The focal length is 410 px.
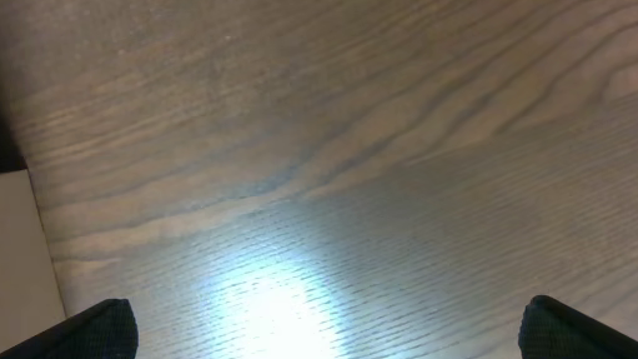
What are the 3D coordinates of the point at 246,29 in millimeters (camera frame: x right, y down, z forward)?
(-48, -99, 269)

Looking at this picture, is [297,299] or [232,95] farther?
[297,299]

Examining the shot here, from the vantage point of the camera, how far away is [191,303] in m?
0.306

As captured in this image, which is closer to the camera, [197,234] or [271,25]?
[271,25]

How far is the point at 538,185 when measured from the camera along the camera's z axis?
0.289 meters

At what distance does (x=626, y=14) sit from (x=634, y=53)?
0.088 ft

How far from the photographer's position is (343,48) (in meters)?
0.271

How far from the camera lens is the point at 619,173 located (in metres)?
0.287

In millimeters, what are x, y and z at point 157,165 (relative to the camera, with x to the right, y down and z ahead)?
(-113, -10, 286)

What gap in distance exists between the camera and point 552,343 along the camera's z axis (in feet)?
0.266

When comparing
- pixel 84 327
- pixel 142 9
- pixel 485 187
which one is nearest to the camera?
pixel 84 327

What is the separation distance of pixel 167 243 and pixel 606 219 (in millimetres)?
323

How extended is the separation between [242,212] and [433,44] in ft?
0.576

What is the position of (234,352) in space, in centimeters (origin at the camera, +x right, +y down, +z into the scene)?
(-6.5, 13.3, 31.4)

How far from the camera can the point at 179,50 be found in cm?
27.1

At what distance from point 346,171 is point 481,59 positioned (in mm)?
119

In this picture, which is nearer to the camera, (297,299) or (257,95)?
(257,95)

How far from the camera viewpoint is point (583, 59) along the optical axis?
0.892ft

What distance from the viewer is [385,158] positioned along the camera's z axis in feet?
0.935

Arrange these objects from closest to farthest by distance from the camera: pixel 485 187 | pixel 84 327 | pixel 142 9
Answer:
1. pixel 84 327
2. pixel 142 9
3. pixel 485 187

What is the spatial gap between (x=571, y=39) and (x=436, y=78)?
95mm

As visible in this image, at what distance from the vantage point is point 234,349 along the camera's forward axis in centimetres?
31.3

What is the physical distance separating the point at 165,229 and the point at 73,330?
0.752 feet
